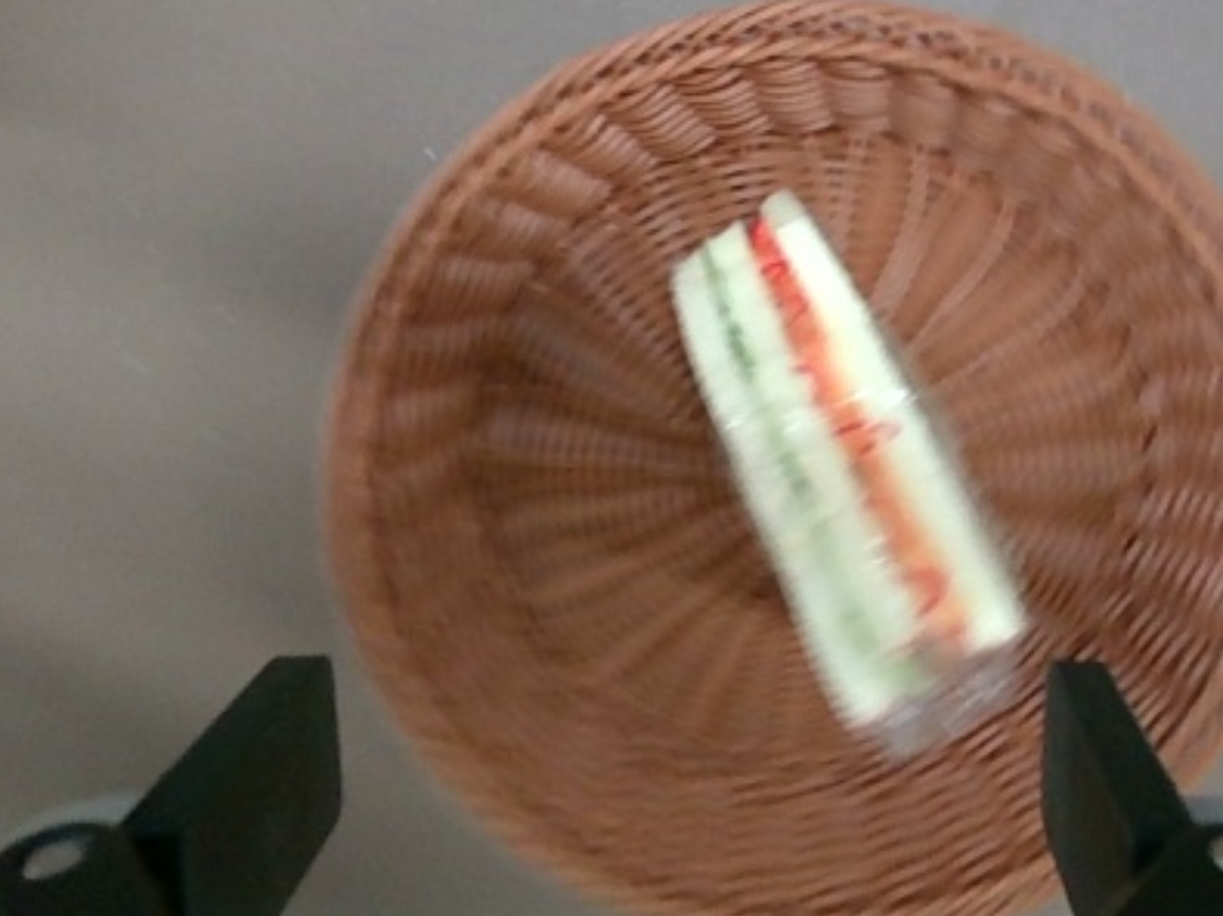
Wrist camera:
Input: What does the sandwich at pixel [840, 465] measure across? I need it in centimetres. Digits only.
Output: 5.1
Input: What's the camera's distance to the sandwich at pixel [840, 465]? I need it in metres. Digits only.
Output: 0.308
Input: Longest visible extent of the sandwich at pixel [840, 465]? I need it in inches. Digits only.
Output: 6.1
